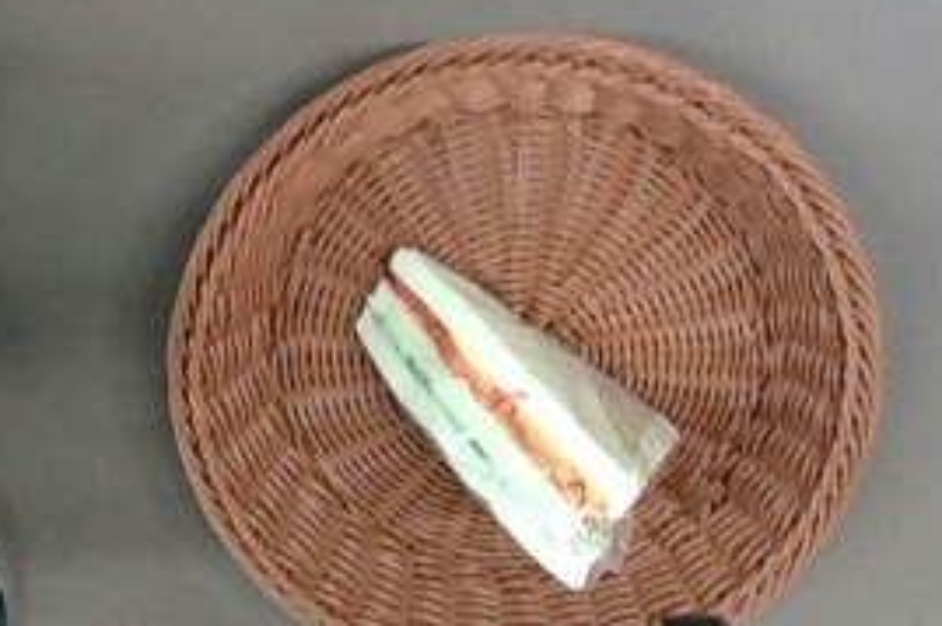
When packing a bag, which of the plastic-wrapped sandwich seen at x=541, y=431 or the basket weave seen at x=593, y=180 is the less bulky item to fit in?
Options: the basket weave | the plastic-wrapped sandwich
the plastic-wrapped sandwich
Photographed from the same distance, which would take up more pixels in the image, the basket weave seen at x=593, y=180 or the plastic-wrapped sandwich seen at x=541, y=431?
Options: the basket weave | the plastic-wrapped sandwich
the basket weave
